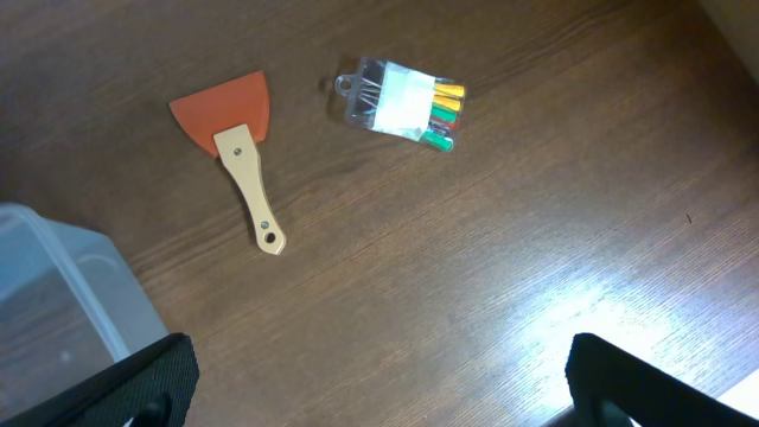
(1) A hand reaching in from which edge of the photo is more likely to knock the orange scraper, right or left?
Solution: left
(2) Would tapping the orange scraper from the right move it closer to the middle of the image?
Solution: no
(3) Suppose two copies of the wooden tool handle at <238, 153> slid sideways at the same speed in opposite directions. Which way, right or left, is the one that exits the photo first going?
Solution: left
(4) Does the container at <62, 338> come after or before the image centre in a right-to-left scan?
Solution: after
